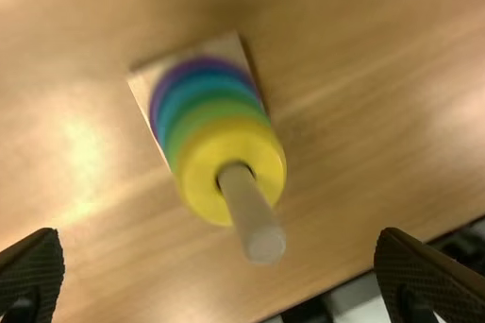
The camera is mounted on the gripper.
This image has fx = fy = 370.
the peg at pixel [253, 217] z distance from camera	11.7 cm
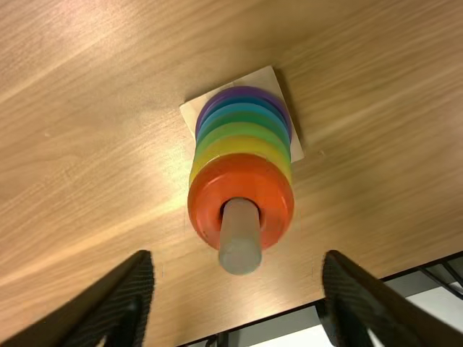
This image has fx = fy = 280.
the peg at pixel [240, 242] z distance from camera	8.7 cm
